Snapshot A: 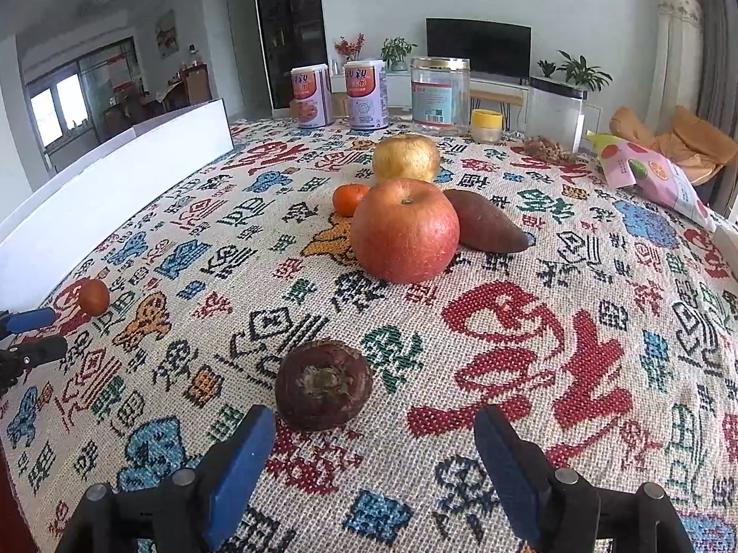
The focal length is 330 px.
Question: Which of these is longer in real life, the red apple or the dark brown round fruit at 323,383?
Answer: The red apple.

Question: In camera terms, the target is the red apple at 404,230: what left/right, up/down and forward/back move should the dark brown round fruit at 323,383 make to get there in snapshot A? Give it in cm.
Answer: 3.8 cm right, 7.6 cm up and 4.0 cm forward.

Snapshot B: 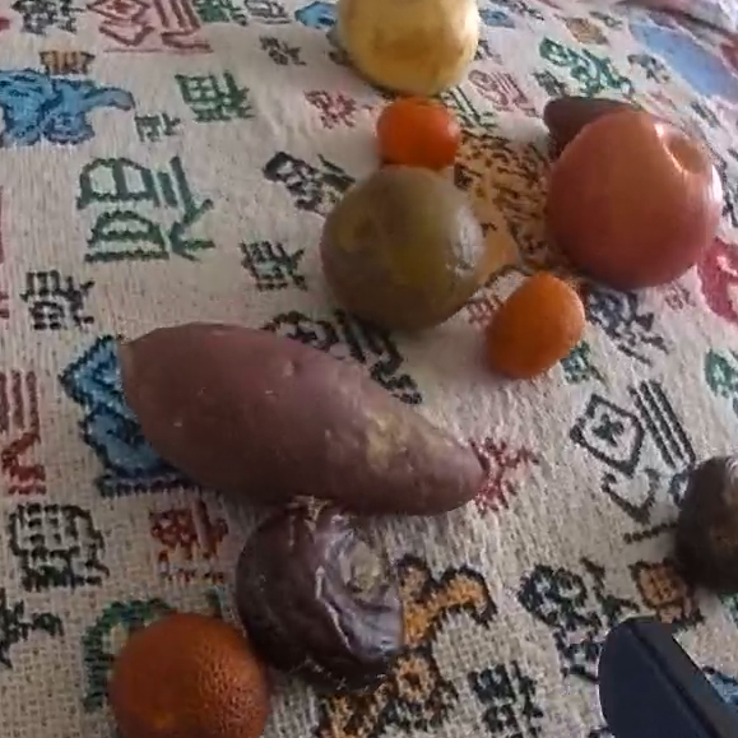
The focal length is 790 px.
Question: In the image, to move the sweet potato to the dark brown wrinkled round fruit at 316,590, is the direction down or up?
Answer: Down.

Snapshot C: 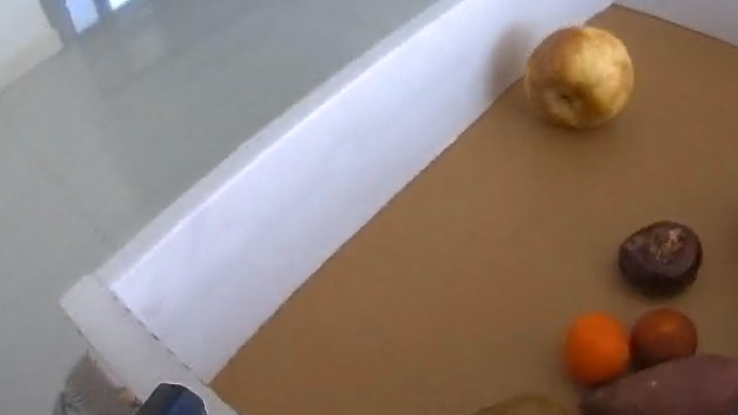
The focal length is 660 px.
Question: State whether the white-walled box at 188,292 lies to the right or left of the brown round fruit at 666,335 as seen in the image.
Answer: Left.

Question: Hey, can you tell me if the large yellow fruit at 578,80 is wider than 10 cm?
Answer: No.

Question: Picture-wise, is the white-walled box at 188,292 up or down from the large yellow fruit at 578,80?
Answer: Down.

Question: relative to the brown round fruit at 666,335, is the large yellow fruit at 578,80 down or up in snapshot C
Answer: Up.

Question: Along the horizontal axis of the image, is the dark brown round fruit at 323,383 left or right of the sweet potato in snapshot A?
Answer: Left.

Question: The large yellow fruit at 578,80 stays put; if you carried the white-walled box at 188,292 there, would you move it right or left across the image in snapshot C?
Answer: Right.

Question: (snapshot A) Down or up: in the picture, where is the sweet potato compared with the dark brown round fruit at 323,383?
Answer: Up.

